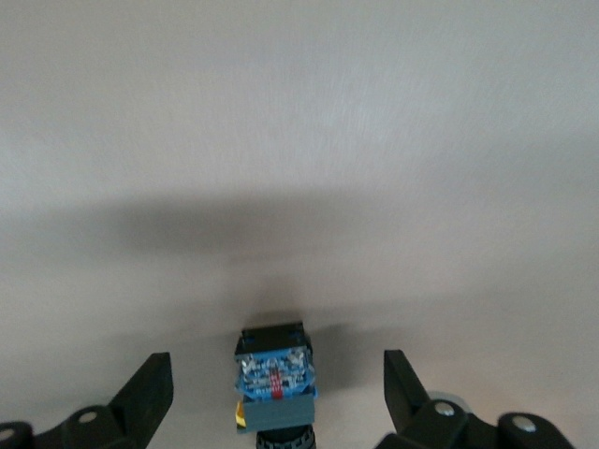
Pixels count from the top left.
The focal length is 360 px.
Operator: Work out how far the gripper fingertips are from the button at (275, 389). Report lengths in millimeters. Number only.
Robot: 14
